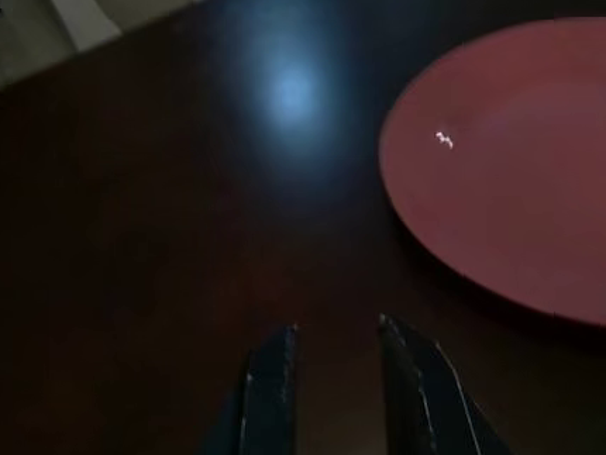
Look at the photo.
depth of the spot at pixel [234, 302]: 10 inches
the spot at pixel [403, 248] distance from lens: 11 inches
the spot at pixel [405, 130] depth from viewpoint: 12 inches
